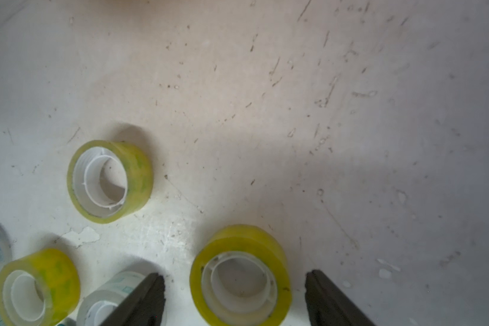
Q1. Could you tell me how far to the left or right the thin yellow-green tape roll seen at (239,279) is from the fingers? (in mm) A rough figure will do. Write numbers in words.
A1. Right: three millimetres.

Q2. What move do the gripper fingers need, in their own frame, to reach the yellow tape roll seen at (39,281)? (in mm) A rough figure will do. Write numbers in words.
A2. Left: one hundred nineteen millimetres, then down: twenty-four millimetres, then forward: sixteen millimetres.

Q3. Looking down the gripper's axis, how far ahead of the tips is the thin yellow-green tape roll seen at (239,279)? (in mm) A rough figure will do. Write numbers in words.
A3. Thirteen millimetres.

